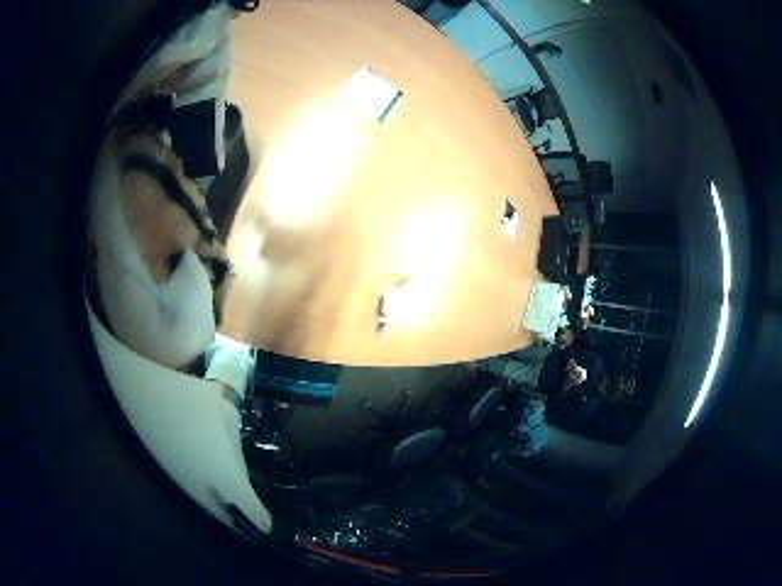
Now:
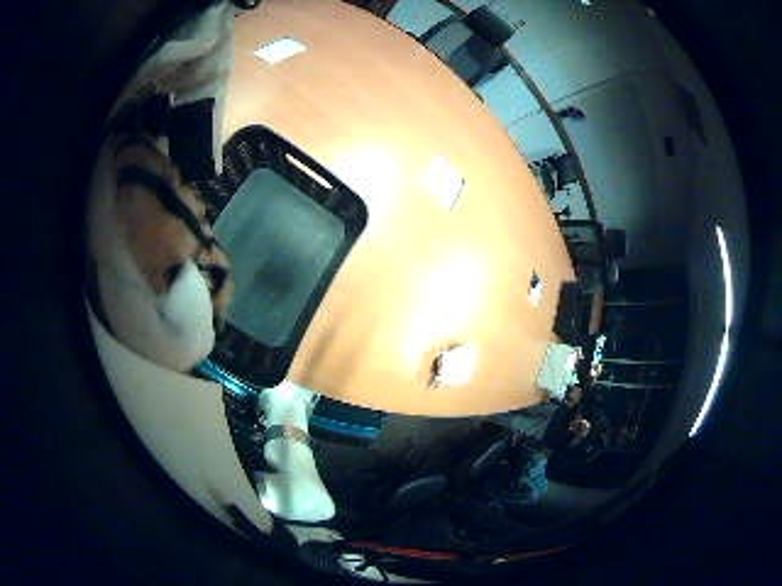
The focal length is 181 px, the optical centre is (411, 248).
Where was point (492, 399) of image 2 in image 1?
[473, 343]
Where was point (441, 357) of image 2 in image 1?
[384, 296]
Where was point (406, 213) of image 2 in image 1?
[322, 130]
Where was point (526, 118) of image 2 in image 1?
[498, 53]
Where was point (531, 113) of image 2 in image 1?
[503, 48]
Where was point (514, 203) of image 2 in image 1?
[475, 123]
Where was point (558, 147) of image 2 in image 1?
[535, 83]
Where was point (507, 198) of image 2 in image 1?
[465, 116]
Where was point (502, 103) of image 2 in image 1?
[469, 38]
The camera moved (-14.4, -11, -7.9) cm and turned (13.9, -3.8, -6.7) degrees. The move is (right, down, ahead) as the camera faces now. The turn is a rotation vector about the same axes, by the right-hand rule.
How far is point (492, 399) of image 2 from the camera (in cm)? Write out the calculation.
Same point in image 1: (473, 343)
Lens distortion: too large to triangulate
Estimated depth ≈ 65.2 cm
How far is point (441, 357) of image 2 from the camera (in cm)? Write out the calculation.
Same point in image 1: (384, 296)
Lens distortion: too large to triangulate
Estimated depth ≈ 49.1 cm
